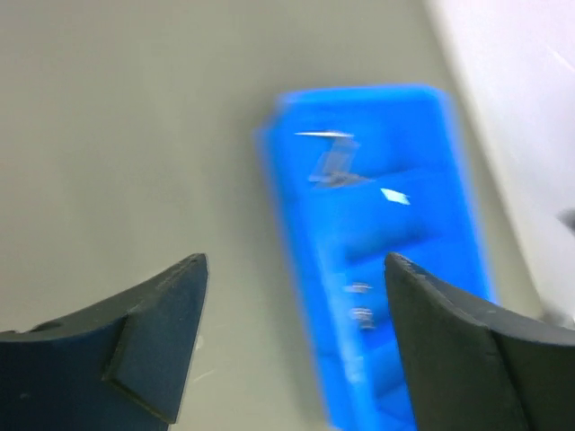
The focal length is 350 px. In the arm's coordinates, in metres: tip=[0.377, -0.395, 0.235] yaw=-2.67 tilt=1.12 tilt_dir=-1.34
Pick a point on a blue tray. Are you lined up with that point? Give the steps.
Blue tray: at (360, 161)
Where the gripper would land, going straight down: (199, 273)
Error right in the image ≈ 0.187 m
Error up in the image ≈ 0.139 m
Image right, in the arm's axes = (cos(yaw), sin(yaw)) = (cos(-2.67), sin(-2.67)) = (-0.891, -0.454)
Image up, in the arm's axes = (-sin(yaw), cos(yaw)) = (0.454, -0.891)
Move = error right * image right + error up * image up = 0.187 * (-0.891, -0.454) + 0.139 * (0.454, -0.891) = (-0.104, -0.209) m
New position = tip + move = (0.377, -0.395) + (-0.104, -0.209) = (0.273, -0.604) m
Length of the move = sqrt((-0.104)^2 + (-0.209)^2) = 0.233 m
Lined up (within 0.02 m)? 0.233 >= 0.02, so no
